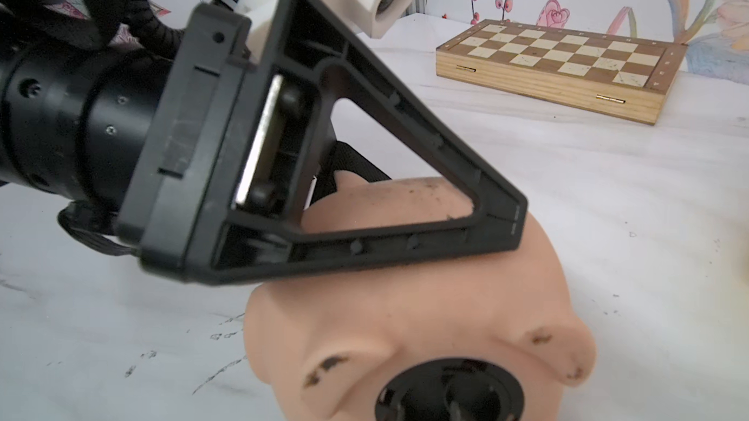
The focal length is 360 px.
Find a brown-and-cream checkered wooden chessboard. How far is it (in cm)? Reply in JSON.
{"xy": [607, 74], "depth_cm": 34.8}
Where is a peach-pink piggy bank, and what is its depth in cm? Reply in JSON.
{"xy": [344, 334], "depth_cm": 8.9}
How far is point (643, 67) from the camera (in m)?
0.352
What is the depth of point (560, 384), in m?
0.106
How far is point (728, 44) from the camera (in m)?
0.411
